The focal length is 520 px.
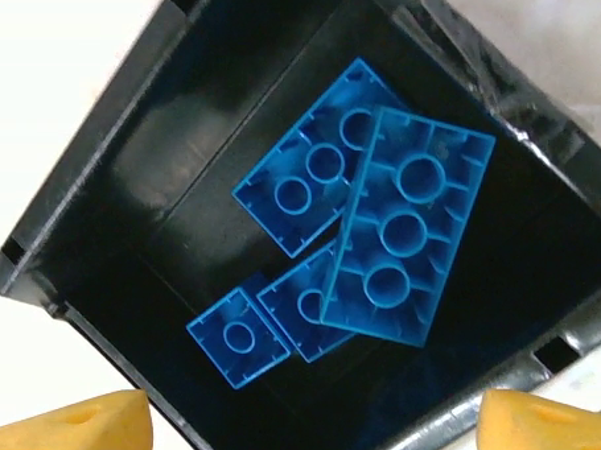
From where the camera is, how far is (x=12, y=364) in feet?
0.916

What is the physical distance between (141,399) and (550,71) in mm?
153

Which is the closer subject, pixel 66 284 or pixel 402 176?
pixel 402 176

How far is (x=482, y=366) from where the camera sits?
0.389ft

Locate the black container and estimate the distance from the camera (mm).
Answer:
(127, 161), 146 mm

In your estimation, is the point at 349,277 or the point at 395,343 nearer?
the point at 349,277

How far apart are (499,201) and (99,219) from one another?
0.132 m

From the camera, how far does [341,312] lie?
15.2 centimetres

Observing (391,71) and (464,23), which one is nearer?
(464,23)

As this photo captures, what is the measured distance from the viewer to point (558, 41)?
0.530 feet

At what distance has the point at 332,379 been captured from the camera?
0.695 feet

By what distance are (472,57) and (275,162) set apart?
0.090 m

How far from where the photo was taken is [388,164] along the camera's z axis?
0.143m

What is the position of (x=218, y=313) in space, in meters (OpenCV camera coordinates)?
(-0.032, 0.034, 0.202)

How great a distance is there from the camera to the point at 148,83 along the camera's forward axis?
0.123 m

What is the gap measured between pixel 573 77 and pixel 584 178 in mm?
82

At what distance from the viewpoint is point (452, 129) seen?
139 millimetres

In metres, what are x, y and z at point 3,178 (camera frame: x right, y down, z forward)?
(-0.141, -0.022, 0.248)
